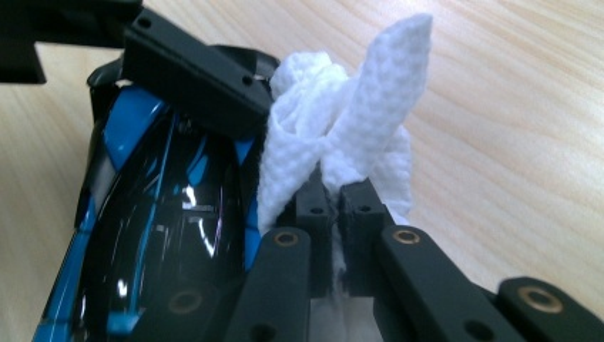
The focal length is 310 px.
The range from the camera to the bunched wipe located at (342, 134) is 7.5 cm.
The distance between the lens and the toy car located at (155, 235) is 7.9 cm.
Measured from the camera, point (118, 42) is 8.4 cm away.
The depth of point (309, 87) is 8.1 cm.
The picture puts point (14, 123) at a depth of 14.5 cm.
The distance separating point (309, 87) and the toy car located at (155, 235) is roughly 5.5 cm.
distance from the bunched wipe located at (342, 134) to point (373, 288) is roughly 3.6 cm
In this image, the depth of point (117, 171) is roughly 9.5 cm.
